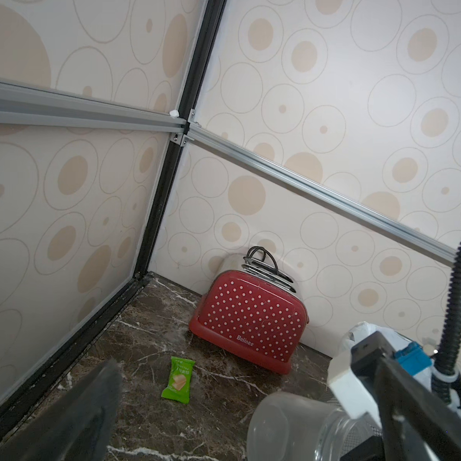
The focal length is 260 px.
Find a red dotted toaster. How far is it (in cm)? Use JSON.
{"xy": [251, 317], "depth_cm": 61.5}
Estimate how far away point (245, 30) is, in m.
0.59
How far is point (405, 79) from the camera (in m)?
0.58
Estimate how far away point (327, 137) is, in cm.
64.2
